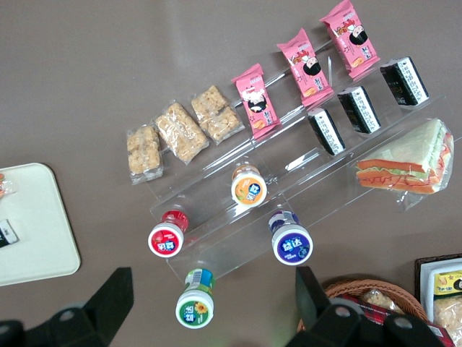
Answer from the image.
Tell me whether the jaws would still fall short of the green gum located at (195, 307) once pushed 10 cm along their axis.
yes
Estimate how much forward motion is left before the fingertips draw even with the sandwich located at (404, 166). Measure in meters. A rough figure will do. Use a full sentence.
The fingertips would draw level with the sandwich located at (404, 166) after a forward move of 0.21 m.
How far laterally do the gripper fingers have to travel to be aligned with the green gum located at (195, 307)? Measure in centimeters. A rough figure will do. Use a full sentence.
Lining my fingers up with the green gum located at (195, 307) takes a sideways move of 5 cm left.
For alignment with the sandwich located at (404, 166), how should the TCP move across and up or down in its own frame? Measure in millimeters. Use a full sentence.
Aligning the claw with the sandwich located at (404, 166) in the end effector's frame takes 230 mm right and 36 mm up.
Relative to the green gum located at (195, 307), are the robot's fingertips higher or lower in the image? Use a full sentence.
The robot's fingertips are higher in the image.
